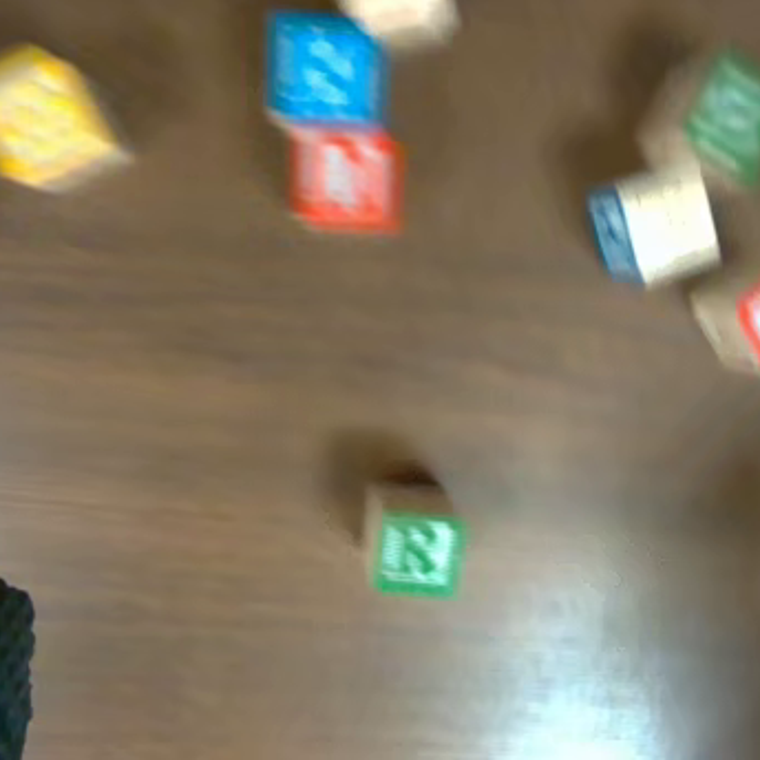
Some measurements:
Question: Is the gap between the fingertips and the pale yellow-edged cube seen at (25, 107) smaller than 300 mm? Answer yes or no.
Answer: yes

